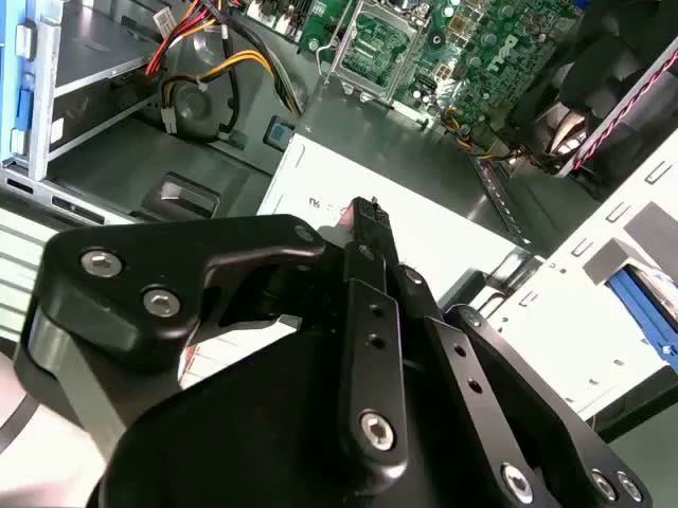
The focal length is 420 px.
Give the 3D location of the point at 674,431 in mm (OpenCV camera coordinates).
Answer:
(1307, 698, 1612)

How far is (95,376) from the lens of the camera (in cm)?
6.6

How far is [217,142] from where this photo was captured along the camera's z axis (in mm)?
350

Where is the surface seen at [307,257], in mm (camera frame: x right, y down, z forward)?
(-8, 2, 109)

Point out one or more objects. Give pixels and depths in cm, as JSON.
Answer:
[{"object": "blue-railed disk", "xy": [648, 307], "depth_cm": 32.4}]

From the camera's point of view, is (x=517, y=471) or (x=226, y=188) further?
(x=226, y=188)

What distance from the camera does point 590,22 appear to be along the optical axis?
23.3 cm

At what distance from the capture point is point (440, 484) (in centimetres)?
6.9

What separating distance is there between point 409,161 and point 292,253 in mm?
154

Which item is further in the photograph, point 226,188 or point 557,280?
point 226,188

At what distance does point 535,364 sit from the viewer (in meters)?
0.492

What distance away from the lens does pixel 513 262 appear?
22.5 cm

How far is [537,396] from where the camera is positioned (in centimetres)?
9.6

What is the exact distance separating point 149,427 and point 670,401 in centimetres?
217.0

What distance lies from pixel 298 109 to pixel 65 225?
17.3cm

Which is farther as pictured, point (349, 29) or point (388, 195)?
point (349, 29)

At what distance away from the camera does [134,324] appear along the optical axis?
2.60 inches

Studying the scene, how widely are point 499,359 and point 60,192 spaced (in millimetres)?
216
